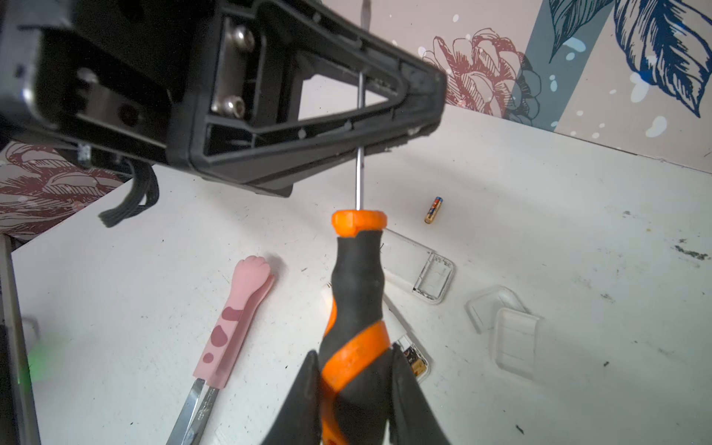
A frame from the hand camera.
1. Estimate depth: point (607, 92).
About 0.373 m
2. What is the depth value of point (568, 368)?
About 0.225 m
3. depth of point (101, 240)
About 0.404 m
